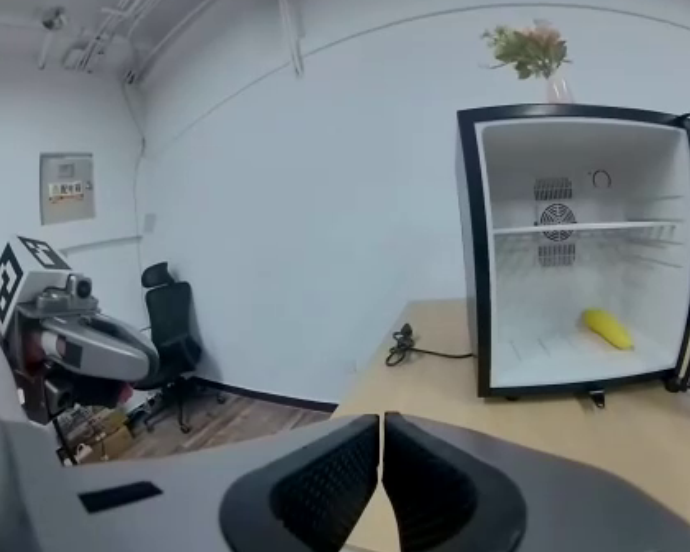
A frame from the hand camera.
Prompt: Camera distance of the point at [239, 220]?
Response: 149.8 cm.

Prompt: How far is the point at [406, 183] located from the point at [538, 286]?
Response: 76.9 cm.

Prompt: Compute the depth difference, the point at [197, 217] minus the point at [480, 347].
Response: 130.2 cm.

Prompt: the camera and the point at [538, 243] less than 100 cm apart? (yes/no)
Response: Yes.

